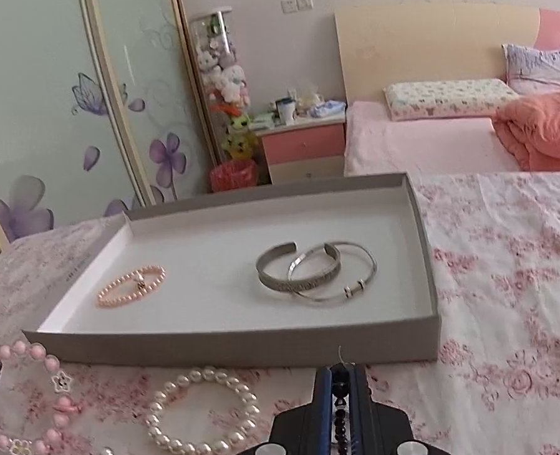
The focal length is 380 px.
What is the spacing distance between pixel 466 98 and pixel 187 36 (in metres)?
1.59

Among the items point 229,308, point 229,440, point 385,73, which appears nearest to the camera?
point 229,440

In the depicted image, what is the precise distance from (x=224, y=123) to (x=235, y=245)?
1.92m

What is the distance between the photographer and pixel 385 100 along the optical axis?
184.7 cm

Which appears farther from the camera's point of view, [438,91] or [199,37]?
[199,37]

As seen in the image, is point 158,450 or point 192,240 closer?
point 158,450

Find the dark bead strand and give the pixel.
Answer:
[342,437]

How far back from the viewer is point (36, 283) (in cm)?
42.1

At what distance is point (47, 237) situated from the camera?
22.38 inches

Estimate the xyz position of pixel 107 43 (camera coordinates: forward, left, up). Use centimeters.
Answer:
(141.8, 76.7, 80.8)

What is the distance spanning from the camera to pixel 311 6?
192.7cm

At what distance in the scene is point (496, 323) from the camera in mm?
207

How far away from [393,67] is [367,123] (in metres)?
0.53

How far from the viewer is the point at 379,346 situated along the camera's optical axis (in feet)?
0.64

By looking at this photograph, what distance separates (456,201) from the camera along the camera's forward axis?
0.35 meters

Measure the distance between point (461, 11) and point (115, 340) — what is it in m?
2.22

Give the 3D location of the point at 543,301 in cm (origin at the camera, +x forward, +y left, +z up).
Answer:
(20.9, -17.3, -4.5)

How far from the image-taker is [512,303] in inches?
8.52
